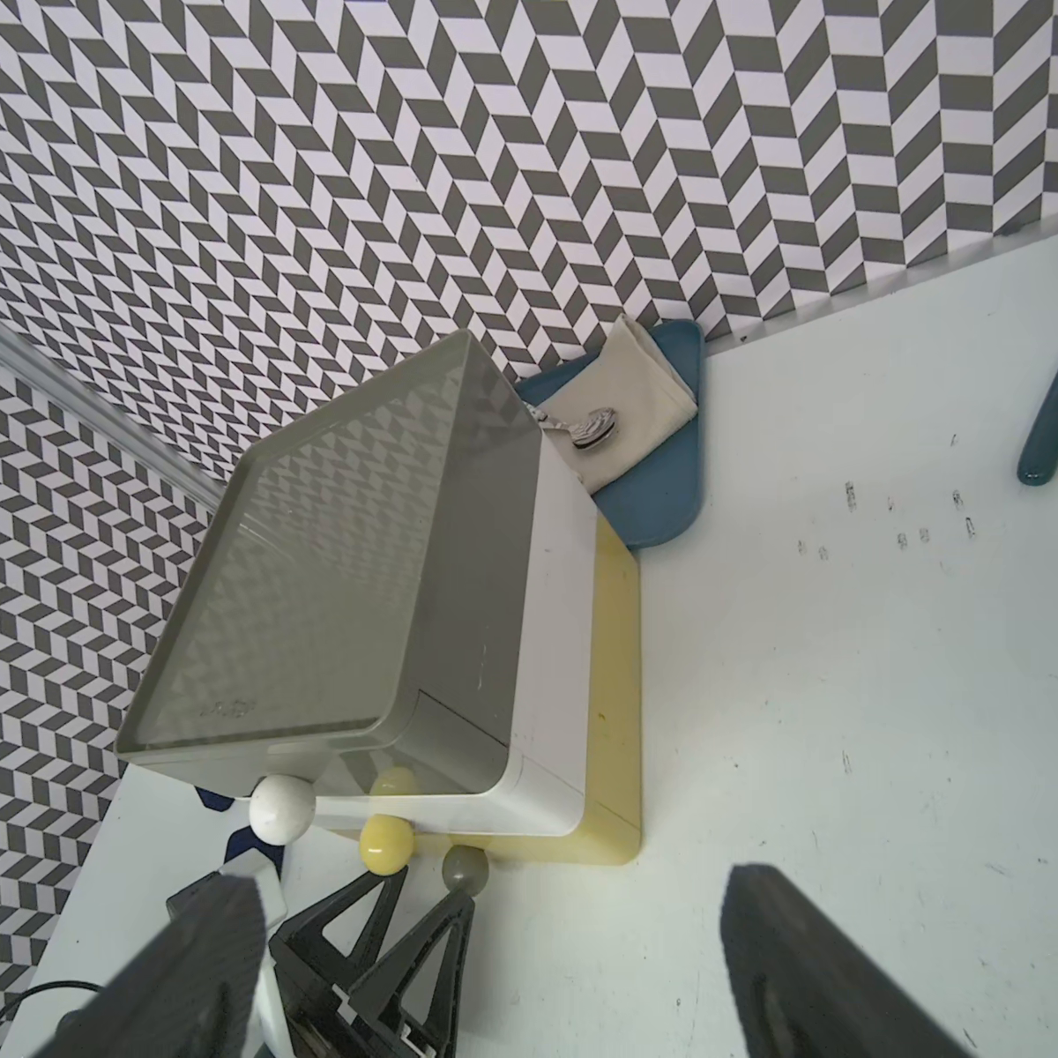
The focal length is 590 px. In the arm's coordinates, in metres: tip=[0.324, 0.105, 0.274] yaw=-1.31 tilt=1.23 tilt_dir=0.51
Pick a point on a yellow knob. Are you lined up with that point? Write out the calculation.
Yellow knob: pixel (389, 839)
Where the gripper would land if lowered vertically: (790, 1018)
Offset right in the image ≈ -0.147 m
Offset up in the image ≈ 0.065 m
Image right, in the arm's axes = (cos(yaw), sin(yaw)) = (cos(-1.31), sin(-1.31)) = (0.258, -0.966)
Image up, in the arm's axes = (-sin(yaw), cos(yaw)) = (0.966, 0.258)
Move = offset right × image right + offset up × image up = -0.147 × (0.258, -0.966) + 0.065 × (0.966, 0.258) = (0.025, 0.159) m
Goal = tip + move = (0.324, 0.105) + (0.025, 0.159) = (0.349, 0.264) m
Distance to move = √(0.025² + 0.159²) = 0.161 m
Lined up (within 0.02 m)? 0.161 ≥ 0.02, so no
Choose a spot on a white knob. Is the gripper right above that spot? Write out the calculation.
White knob: pixel (283, 799)
Where the gripper would land if lowered vertically: (790, 1018)
Offset right in the image ≈ -0.147 m
Offset up in the image ≈ 0.063 m
Image right, in the arm's axes = (cos(yaw), sin(yaw)) = (cos(-1.31), sin(-1.31)) = (0.258, -0.966)
Image up, in the arm's axes = (-sin(yaw), cos(yaw)) = (0.966, 0.258)
Move = offset right × image right + offset up × image up = -0.147 × (0.258, -0.966) + 0.063 × (0.966, 0.258) = (0.023, 0.158) m
Goal = tip + move = (0.324, 0.105) + (0.023, 0.158) = (0.347, 0.263) m
Distance to move = √(0.023² + 0.158²) = 0.160 m
Lined up (within 0.02 m)? 0.160 ≥ 0.02, so no
